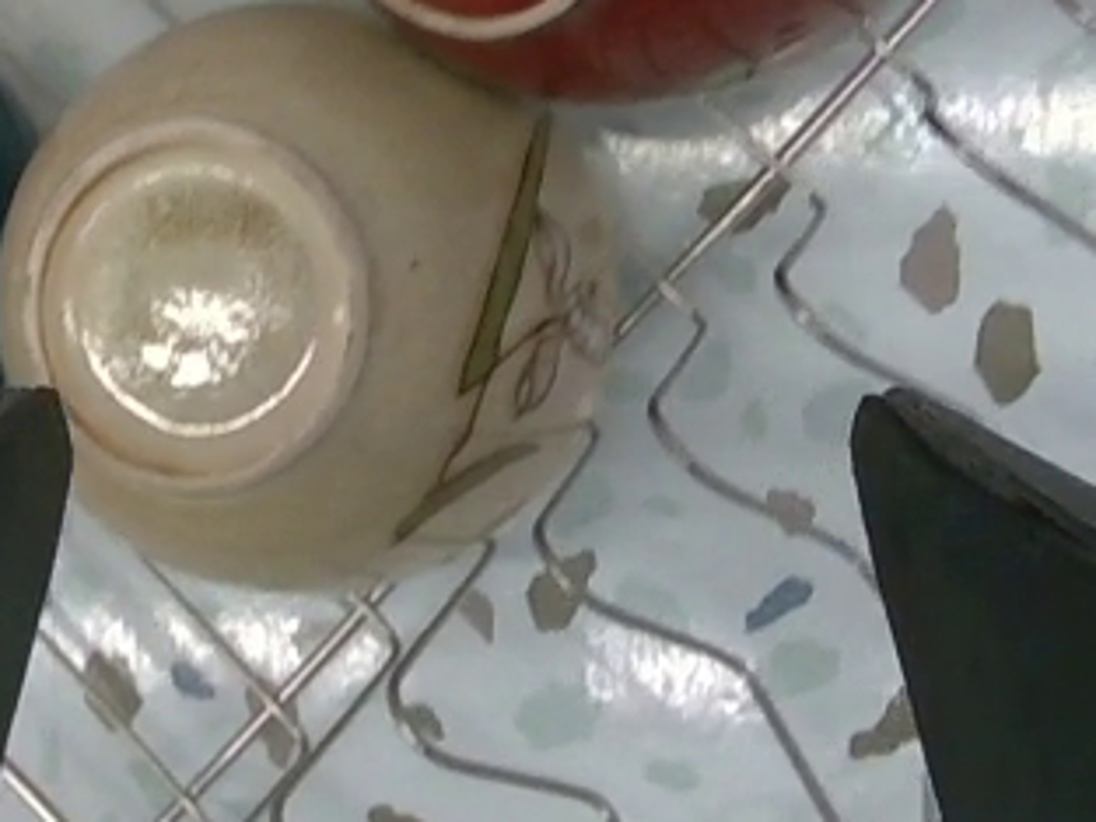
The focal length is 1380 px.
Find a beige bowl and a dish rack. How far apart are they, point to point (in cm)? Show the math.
Beige bowl: at (309, 271), depth: about 21.3 cm
Dish rack: at (572, 799), depth: about 30.0 cm
Gap in the image plane: about 12.5 cm
Depth gap = 30.0 - 21.3 = 8.7 cm
Straight-line distance = sqrt(gap in the image plane^2 + depth gap^2) = sqrt(12.5^2 + 8.7^2) = 15.2 cm
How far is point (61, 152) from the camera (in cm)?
22.7
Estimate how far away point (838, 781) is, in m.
0.29
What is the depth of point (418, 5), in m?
0.20
